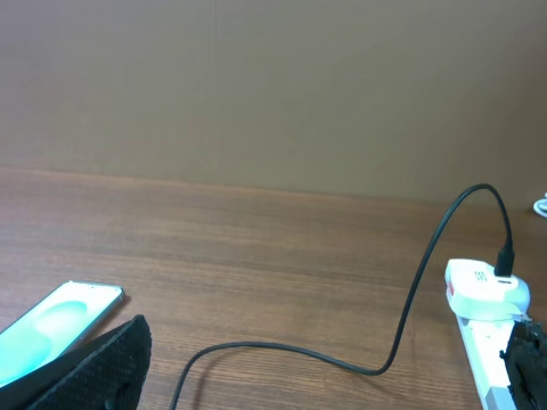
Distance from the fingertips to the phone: 35 centimetres.
